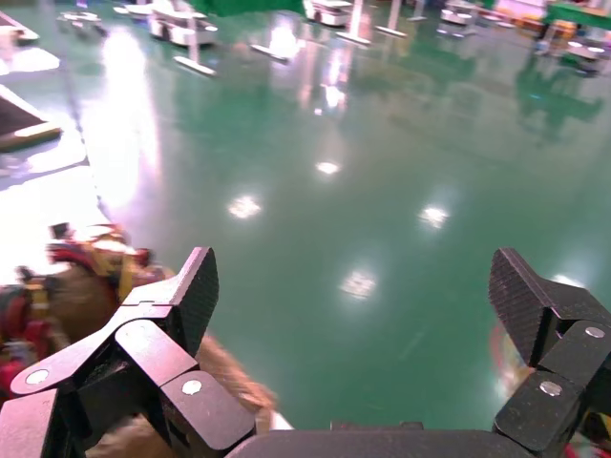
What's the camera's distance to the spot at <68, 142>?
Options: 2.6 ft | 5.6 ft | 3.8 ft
5.6 ft
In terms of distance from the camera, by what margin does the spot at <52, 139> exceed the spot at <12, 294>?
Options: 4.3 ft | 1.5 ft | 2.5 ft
4.3 ft
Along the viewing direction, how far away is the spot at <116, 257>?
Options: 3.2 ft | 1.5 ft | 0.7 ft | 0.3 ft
1.5 ft
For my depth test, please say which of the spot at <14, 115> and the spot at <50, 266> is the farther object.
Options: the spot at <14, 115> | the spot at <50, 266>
the spot at <14, 115>
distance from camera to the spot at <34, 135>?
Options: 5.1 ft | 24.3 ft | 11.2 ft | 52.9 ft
5.1 ft
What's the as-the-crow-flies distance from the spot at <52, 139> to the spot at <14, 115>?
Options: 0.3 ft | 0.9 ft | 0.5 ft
0.5 ft
